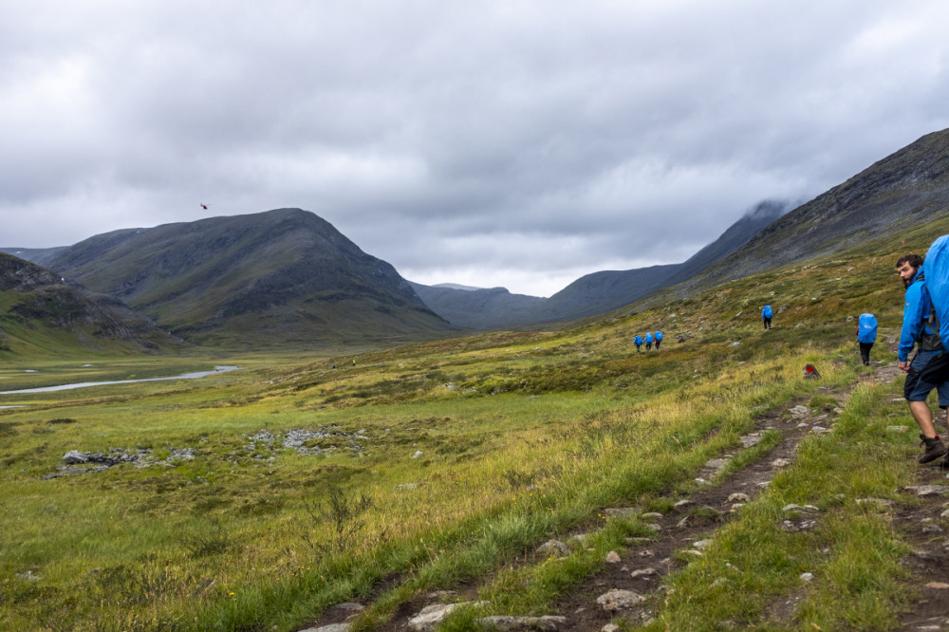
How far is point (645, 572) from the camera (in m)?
6.047
